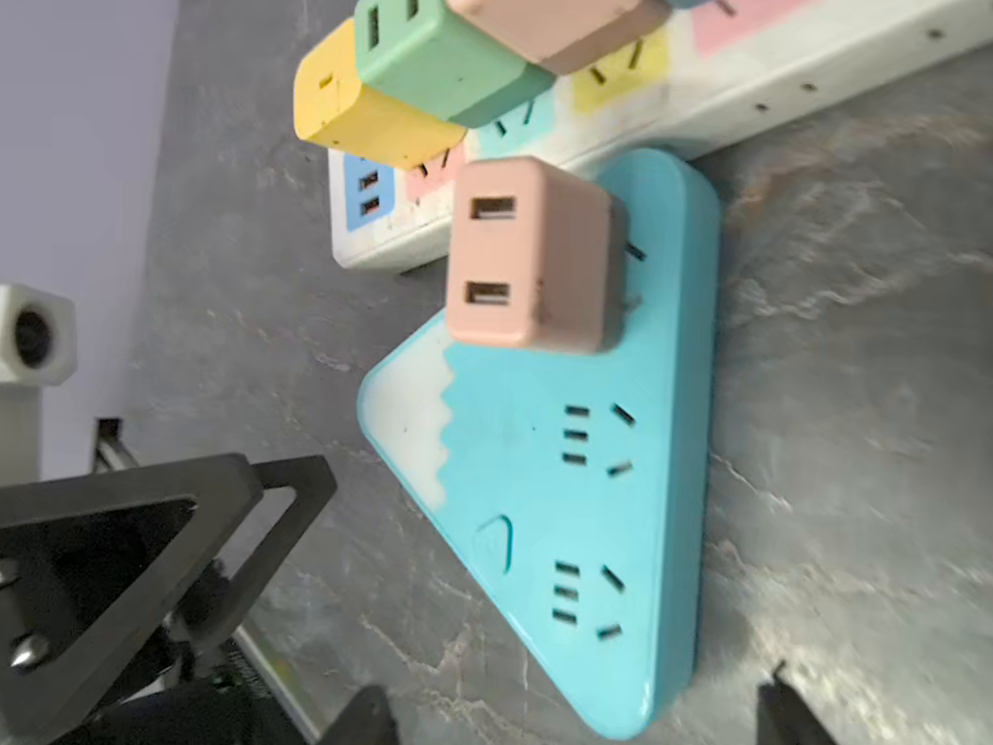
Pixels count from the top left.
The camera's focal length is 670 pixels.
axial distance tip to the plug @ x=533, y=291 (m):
0.078
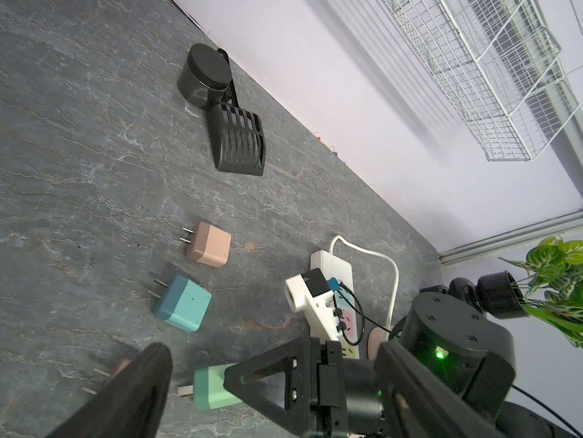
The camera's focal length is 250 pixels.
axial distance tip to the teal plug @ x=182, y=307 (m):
0.118
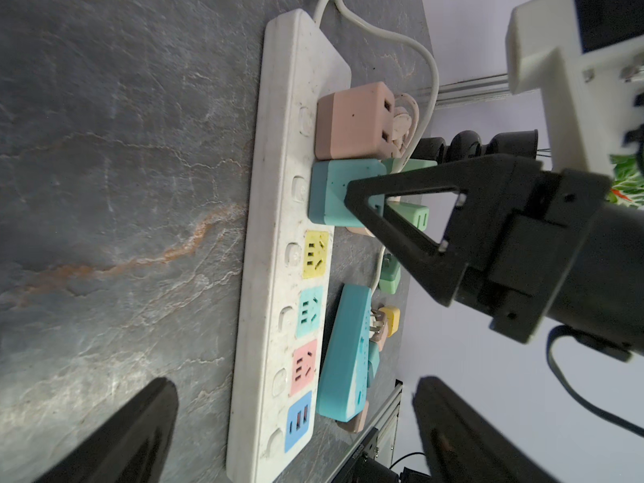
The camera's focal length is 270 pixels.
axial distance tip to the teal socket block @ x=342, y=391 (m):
0.101
